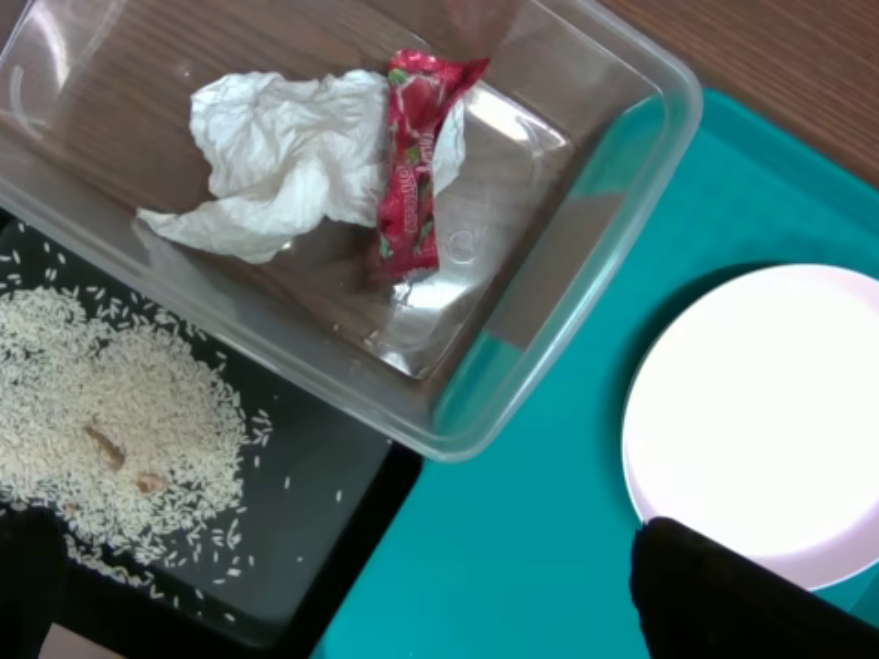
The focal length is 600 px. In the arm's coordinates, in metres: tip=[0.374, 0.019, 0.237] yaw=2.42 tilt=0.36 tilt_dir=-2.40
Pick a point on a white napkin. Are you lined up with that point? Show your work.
White napkin: at (290, 136)
Going straight down, the gripper lands at: (335, 373)
Error right in the image ≈ -0.022 m
Error up in the image ≈ 0.106 m
Image right, in the arm's axes = (cos(yaw), sin(yaw)) = (cos(2.42), sin(2.42)) = (-0.751, 0.661)
Image up, in the arm's axes = (-sin(yaw), cos(yaw)) = (-0.661, -0.751)
Move = error right × image right + error up × image up = -0.022 × (-0.751, 0.661) + 0.106 × (-0.661, -0.751) = (-0.054, -0.094) m
New position = tip + move = (0.374, 0.019) + (-0.054, -0.094) = (0.320, -0.075) m
Distance to move = √((-0.054)² + (-0.094)²) = 0.108 m
Lined up (within 0.02 m)? 0.108 ≥ 0.02, so no
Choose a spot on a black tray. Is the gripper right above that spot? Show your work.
Black tray: at (326, 451)
Going straight down, the gripper lands at: (335, 373)
Error right in the image ≈ -0.004 m
Error up in the image ≈ -0.059 m
Image right, in the arm's axes = (cos(yaw), sin(yaw)) = (cos(2.42), sin(2.42)) = (-0.751, 0.661)
Image up, in the arm's axes = (-sin(yaw), cos(yaw)) = (-0.661, -0.751)
Move = error right × image right + error up × image up = -0.004 × (-0.751, 0.661) + (-0.059) × (-0.661, -0.751) = (0.042, 0.042) m
New position = tip + move = (0.374, 0.019) + (0.042, 0.042) = (0.416, 0.061) m
Distance to move = √(0.042² + 0.042²) = 0.059 m
Lined up (within 0.02 m)? 0.059 ≥ 0.02, so no
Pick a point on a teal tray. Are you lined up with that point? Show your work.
Teal tray: at (493, 577)
Going straight down, the gripper lands at: (335, 373)
Error right in the image ≈ 0.096 m
Error up in the image ≈ -0.137 m
Image right, in the arm's axes = (cos(yaw), sin(yaw)) = (cos(2.42), sin(2.42)) = (-0.751, 0.661)
Image up, in the arm's axes = (-sin(yaw), cos(yaw)) = (-0.661, -0.751)
Move = error right × image right + error up × image up = 0.096 × (-0.751, 0.661) + (-0.137) × (-0.661, -0.751) = (0.018, 0.166) m
New position = tip + move = (0.374, 0.019) + (0.018, 0.166) = (0.392, 0.185) m
Distance to move = √(0.018² + 0.166²) = 0.167 m
Lined up (within 0.02 m)? 0.167 ≥ 0.02, so no
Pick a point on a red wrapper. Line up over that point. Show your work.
Red wrapper: at (433, 81)
Going straight down, the gripper lands at: (335, 373)
Error right in the image ≈ 0.048 m
Error up in the image ≈ 0.139 m
Image right, in the arm's axes = (cos(yaw), sin(yaw)) = (cos(2.42), sin(2.42)) = (-0.751, 0.661)
Image up, in the arm's axes = (-sin(yaw), cos(yaw)) = (-0.661, -0.751)
Move = error right × image right + error up × image up = 0.048 × (-0.751, 0.661) + 0.139 × (-0.661, -0.751) = (-0.128, -0.073) m
New position = tip + move = (0.374, 0.019) + (-0.128, -0.073) = (0.246, -0.054) m
Distance to move = √((-0.128)² + (-0.073)²) = 0.147 m
Lined up before the move (within 0.02 m)? 0.147 ≥ 0.02, so no
